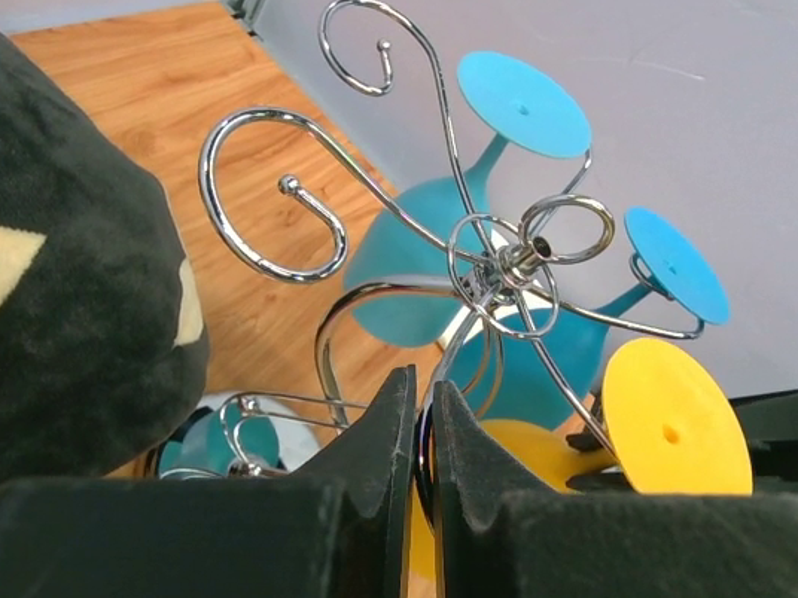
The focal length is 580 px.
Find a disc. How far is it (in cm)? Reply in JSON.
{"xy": [512, 97], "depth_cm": 28.8}
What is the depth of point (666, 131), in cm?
63.0
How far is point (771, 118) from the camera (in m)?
0.576
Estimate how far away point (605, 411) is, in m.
0.197
